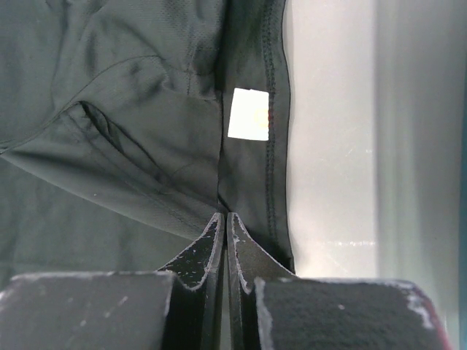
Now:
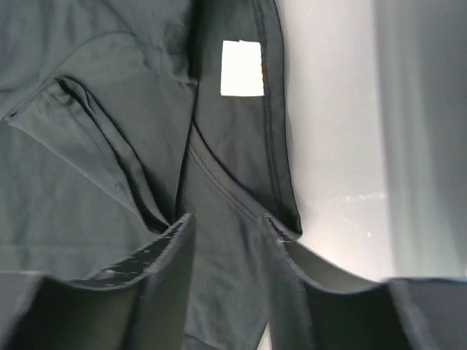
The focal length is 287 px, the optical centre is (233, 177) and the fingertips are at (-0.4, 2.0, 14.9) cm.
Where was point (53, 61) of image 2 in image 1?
[71, 91]
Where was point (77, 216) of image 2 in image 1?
[71, 238]
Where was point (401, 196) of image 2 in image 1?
[390, 246]
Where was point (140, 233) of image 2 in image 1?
[134, 259]
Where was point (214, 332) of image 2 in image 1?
out of view
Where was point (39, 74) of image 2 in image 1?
[54, 105]
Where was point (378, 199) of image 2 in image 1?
[368, 247]
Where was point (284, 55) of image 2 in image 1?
[291, 106]
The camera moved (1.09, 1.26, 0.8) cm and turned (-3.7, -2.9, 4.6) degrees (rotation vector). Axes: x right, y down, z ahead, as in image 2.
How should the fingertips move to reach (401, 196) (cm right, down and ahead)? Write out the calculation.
Match in image 1: (390, 246)
Lens distortion: small
Corrected for the turn = (390, 246) rotated by (3.7, 2.9, -4.6) degrees = (412, 215)
Disparity in y = 215 − 196 = 19 px
Pixels from centre = 215 − 177 = 38 px
Depth = (focal length × move down − pixels from centre × move ahead) ÷ disparity = (287 × 1.26 − 38 × 0.8) ÷ 19 = (361.62 − 30.4) ÷ 19 = 331.22 ÷ 19 = 17.4 cm
Right of the camera ≈ 10.3 cm
Down from the camera ≈ 1.2 cm
Offset = (right, down, depth) − fingertips = (10.3, 1.2, 17.4) − (-0.4, 2.0, 14.9) = (10.7, -0.8, 2.5) cm
If I closed now, would that point be between the fingertips? no
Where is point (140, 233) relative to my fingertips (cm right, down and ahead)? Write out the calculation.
Match in image 1: (134, 259)
Lens distortion: small
Corrected for the turn = (134, 259) rotated by (3.7, 2.9, -4.6) degrees = (157, 245)
Disparity in x = 157 − 140 = 17 px
Pixels from centre = 157 − 233 = -76 px
Depth = (focal length × move right − pixels from centre × move ahead) ÷ disparity = (287 × 1.09 − (-76) × 0.8) ÷ 17 = (312.83 − (-60.8)) ÷ 17 = 373.63 ÷ 17 = 22.0 cm
Right of the camera = (x − centre x) × depth ÷ focal length = (140 − 233) × 22.0 ÷ 287 = -7.1 cm
Down from the camera = (y − centre y) × depth ÷ focal length = (233 − 177) × 22.0 ÷ 287 = 4.3 cm
Offset = (right, down, depth) − fingertips = (-7.1, 4.3, 22.0) − (-0.4, 2.0, 14.9) = (-6.7, 2.3, 7.1) cm
If I closed now, would that point be between the fingertips? no
